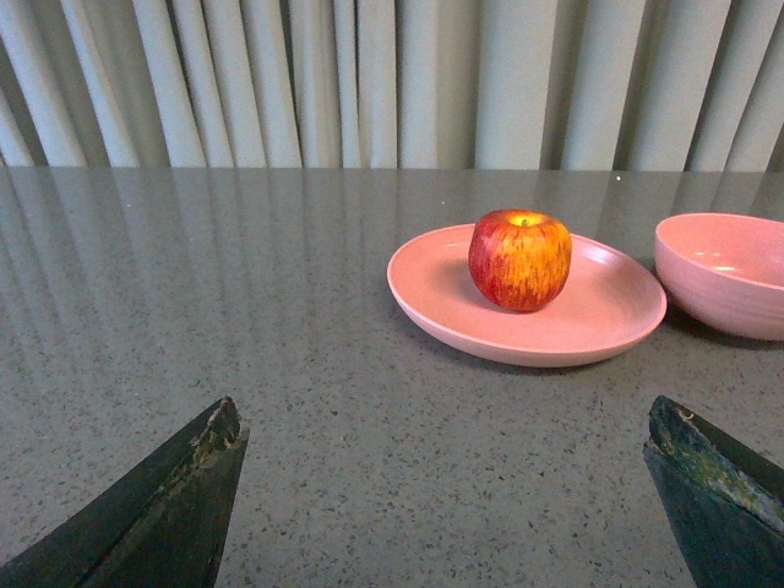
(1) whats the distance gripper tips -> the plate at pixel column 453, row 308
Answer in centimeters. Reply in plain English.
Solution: Distance from the fingertips to the plate: 25.9 cm.
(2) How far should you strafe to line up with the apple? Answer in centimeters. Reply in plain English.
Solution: Measured left/right from the fingertips, the apple sits 7.5 cm right.
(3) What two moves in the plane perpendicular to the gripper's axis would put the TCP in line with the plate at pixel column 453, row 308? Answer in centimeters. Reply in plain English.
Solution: In the gripper frame, pointing the fingers straight at the plate at pixel column 453, row 308 calls for a shift of 3.7 cm right and 11.4 cm down.
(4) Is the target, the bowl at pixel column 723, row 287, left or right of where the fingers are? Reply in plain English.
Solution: Compared with the jaws, the bowl is off to the right.
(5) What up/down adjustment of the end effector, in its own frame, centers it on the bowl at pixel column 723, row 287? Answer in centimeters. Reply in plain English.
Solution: The up/down offset of the bowl at pixel column 723, row 287 from the tool axis, in the tool frame, is 7.2 cm down.
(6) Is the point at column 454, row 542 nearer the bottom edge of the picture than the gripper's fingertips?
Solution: Yes.
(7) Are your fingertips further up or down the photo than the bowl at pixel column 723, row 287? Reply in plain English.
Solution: In the photo, the fingertips appear further down.
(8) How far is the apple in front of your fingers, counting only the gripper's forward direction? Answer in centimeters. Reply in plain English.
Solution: The approach-axis offset between the TCP and the apple is 21.2 cm.
